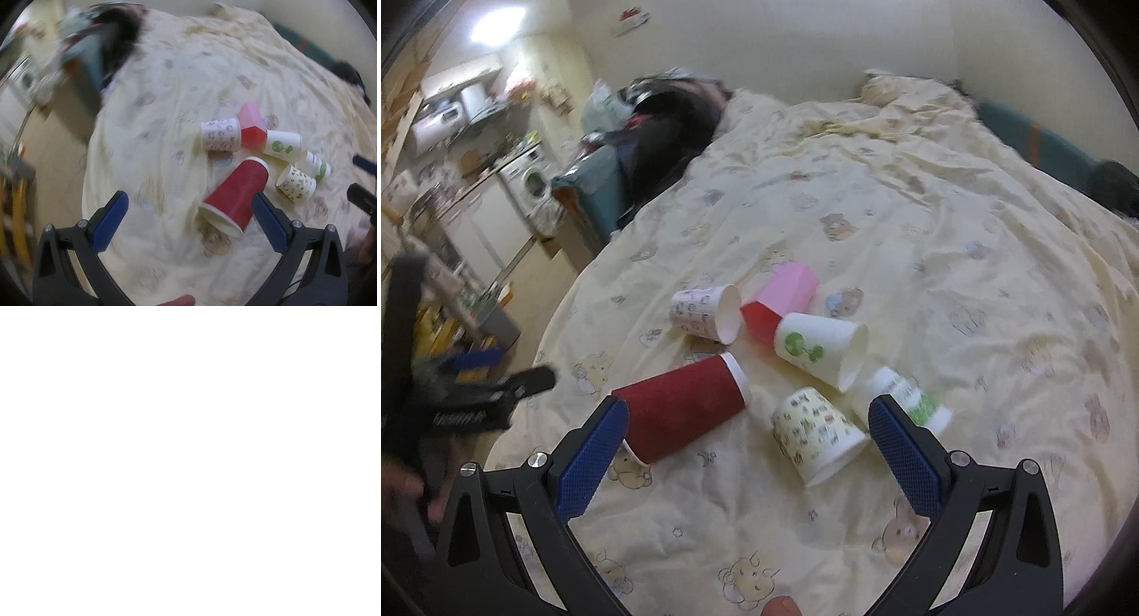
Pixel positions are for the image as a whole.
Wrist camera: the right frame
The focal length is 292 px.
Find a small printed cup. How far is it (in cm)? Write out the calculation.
Pixel: (708, 312)
Edges: (705, 288), (705, 337)
Span in the image = 337 - 288 = 49 px
Real span ≈ 5.7 cm
Distance from the camera = focal length · real span / span in the image = 292 · 5.7 / 49 = 34.0 cm
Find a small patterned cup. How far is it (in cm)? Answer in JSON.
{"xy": [817, 433], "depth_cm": 21.3}
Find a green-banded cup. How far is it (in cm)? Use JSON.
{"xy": [907, 398], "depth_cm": 21.3}
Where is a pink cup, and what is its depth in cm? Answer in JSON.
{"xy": [784, 294], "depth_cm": 32.9}
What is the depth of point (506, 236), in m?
1.84
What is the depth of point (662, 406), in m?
0.25
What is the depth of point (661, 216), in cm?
53.7
